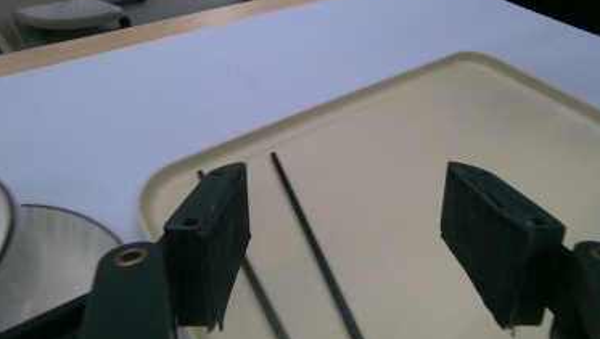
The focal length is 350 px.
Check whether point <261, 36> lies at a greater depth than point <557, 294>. yes
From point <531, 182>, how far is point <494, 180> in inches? 8.4 inches
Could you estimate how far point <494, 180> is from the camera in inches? 3.4 inches
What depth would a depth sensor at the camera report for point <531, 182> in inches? 10.1 inches
